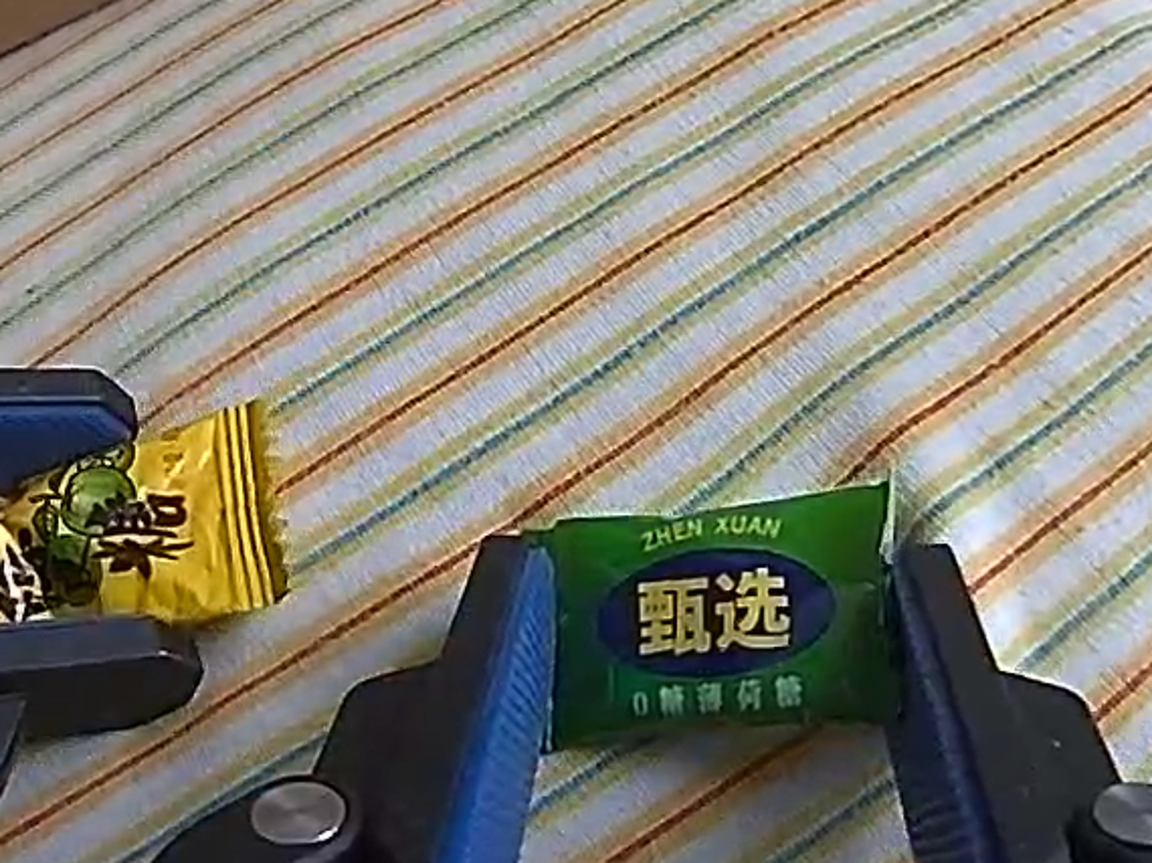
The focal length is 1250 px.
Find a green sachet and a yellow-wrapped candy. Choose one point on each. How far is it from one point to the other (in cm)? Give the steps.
Green sachet: at (754, 607), depth ≈ 11.4 cm
Yellow-wrapped candy: at (160, 524), depth ≈ 12.6 cm
Gap in the image plane ≈ 6.4 cm
Depth gap = 12.6 - 11.4 = 1.2 cm
Straight-line distance = √(gap in the image plane² + depth gap²) = √(6.4² + 1.2²) = 6.5 cm
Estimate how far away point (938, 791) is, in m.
0.089
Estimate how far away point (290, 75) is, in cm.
17.2
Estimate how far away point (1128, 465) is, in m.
0.133
